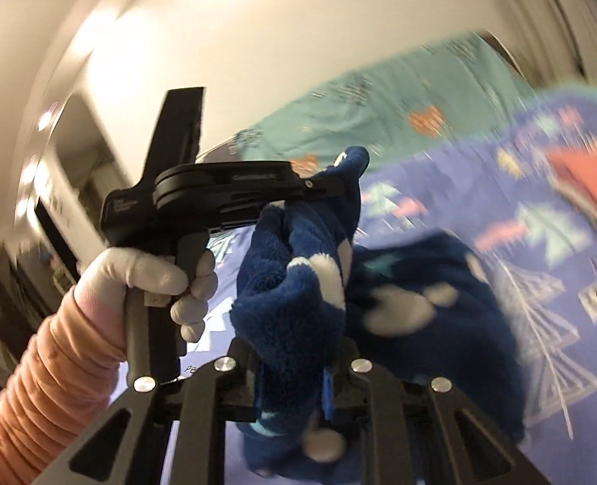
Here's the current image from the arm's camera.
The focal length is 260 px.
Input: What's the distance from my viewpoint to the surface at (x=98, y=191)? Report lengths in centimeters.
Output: 288.2 centimeters
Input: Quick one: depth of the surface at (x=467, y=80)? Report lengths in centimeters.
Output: 77.8 centimeters
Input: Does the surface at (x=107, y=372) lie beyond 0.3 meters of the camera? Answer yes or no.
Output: no
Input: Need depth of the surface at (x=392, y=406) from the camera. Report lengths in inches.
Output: 2.4 inches
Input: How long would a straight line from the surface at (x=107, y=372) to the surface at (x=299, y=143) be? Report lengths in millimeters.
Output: 1152 millimeters
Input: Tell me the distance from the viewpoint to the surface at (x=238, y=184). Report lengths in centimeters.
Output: 13.4 centimeters
